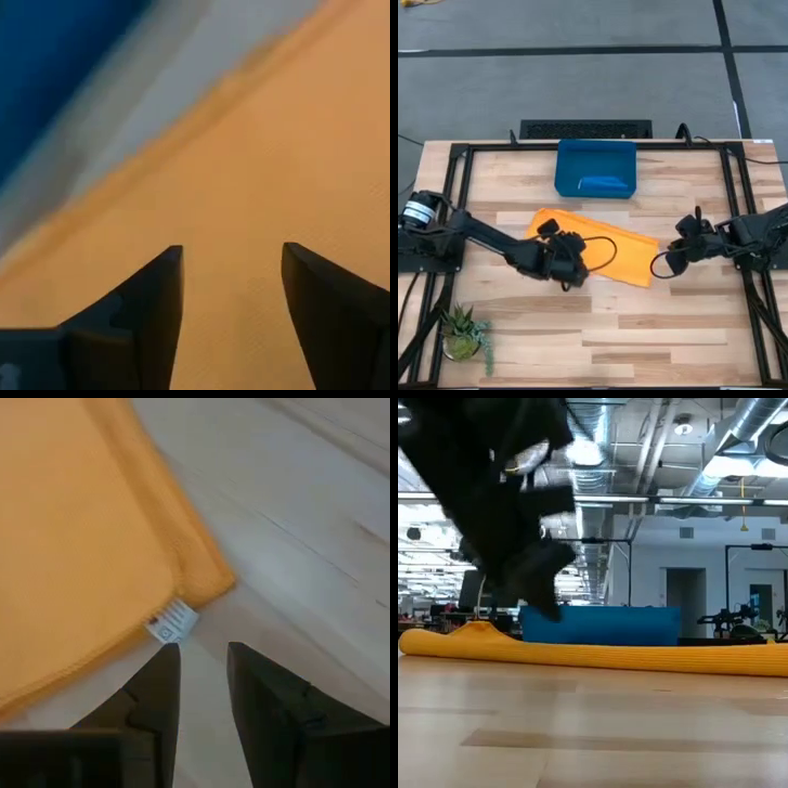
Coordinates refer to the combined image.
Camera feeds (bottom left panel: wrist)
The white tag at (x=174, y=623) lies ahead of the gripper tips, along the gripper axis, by 5 cm.
